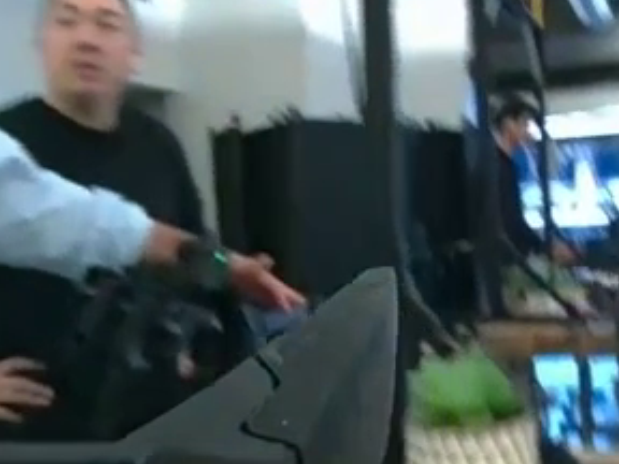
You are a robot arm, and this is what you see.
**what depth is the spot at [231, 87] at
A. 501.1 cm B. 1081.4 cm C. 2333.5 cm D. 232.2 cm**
A. 501.1 cm

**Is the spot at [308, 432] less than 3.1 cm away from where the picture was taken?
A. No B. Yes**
A. No

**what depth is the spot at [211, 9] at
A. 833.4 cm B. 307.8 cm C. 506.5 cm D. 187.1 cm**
C. 506.5 cm

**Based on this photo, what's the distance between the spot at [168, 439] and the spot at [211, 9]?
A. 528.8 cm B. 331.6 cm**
A. 528.8 cm

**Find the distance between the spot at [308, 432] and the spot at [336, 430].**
0.9 cm

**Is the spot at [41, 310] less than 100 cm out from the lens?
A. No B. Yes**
A. No

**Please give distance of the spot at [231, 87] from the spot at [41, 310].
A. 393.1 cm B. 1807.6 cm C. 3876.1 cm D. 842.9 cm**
A. 393.1 cm

